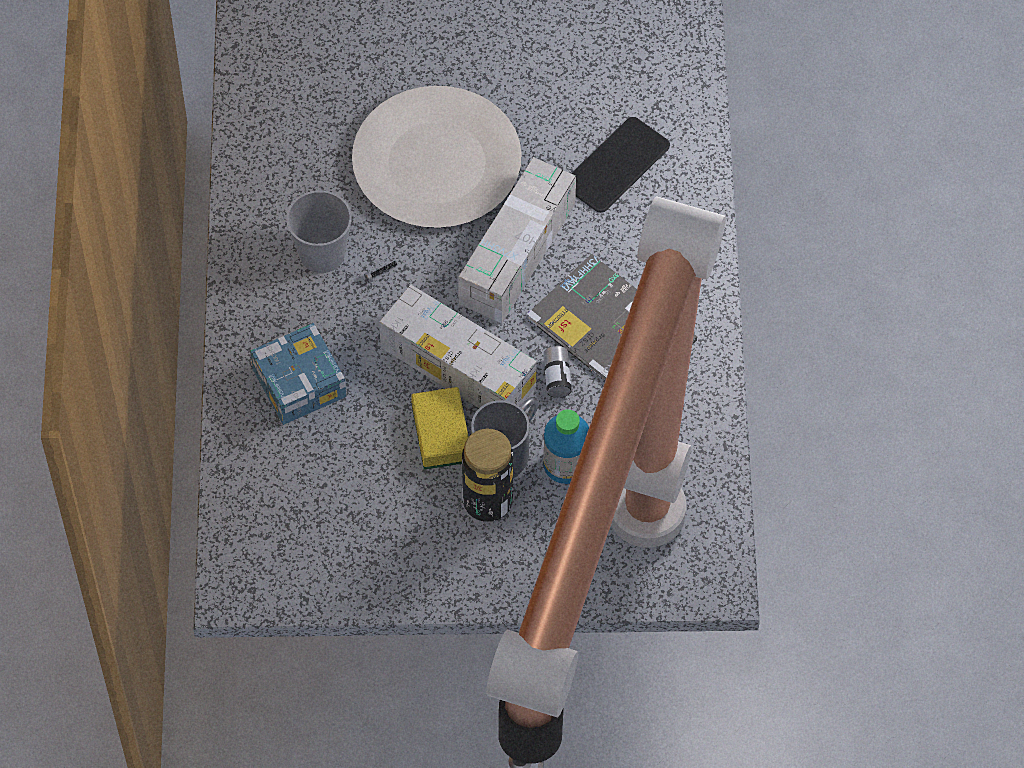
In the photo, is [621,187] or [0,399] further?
[0,399]

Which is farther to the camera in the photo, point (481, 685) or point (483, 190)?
point (481, 685)

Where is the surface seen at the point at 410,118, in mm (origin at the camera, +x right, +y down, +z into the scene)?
(-142, -372, 4425)

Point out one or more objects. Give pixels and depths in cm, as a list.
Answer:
- bottle [563, 445]: 407.5 cm
- sponge [440, 427]: 415.4 cm

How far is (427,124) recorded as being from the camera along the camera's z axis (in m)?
4.426

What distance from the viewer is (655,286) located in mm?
3582

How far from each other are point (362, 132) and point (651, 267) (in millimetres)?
912

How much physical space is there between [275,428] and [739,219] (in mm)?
1230

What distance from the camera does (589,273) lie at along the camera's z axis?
169.22 inches

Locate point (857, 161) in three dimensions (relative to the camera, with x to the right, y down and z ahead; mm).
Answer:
(570, -367, 5216)

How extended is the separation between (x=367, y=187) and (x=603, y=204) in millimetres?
326

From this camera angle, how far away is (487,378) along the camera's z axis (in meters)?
4.150

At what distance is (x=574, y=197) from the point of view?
4346mm

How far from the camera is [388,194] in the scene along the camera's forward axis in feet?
14.304

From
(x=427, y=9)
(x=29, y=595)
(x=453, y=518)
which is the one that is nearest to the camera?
(x=453, y=518)

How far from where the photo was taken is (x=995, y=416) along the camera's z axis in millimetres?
4982

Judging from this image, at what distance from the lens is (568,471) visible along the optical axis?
13.527 feet

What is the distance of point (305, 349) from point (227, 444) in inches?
6.40
